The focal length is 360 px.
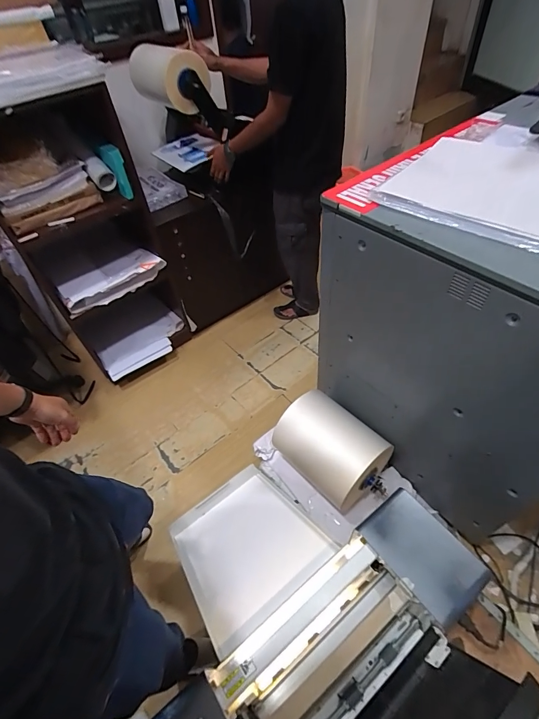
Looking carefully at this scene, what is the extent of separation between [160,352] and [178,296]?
32.0 cm

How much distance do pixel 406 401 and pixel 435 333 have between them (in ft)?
0.957

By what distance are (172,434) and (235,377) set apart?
0.424 m

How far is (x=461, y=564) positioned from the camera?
0.652 m

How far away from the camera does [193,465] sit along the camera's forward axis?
62.10 inches

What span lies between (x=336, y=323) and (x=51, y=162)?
1.156m

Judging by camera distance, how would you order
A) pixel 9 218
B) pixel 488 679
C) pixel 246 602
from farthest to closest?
pixel 9 218 → pixel 246 602 → pixel 488 679

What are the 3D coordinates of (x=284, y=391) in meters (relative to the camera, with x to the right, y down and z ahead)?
(0.074, 0.160, 1.783)

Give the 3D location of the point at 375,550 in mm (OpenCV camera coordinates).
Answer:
(207, 372, 696)

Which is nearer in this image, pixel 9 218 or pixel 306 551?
pixel 306 551

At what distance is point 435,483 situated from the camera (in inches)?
48.04

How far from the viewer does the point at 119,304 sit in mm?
2018

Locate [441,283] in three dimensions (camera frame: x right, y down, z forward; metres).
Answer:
(0.368, -0.163, 0.764)

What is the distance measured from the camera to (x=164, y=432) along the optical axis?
1.694 metres

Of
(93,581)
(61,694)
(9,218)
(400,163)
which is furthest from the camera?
(9,218)

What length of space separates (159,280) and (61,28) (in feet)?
4.676

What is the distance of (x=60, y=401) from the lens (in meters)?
0.698

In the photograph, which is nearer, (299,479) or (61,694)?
(61,694)

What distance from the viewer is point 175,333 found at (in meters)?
1.996

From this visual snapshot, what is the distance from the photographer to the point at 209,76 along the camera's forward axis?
1434 mm

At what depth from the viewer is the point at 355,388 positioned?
1270mm

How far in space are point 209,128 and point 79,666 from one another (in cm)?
193.9
